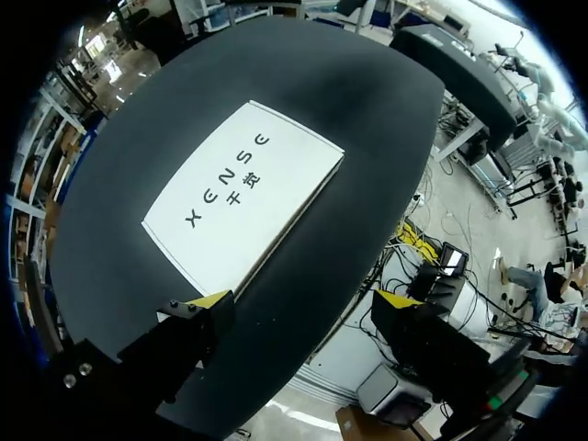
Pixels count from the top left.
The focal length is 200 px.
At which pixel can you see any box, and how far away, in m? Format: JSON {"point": [243, 195], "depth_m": 0.17}
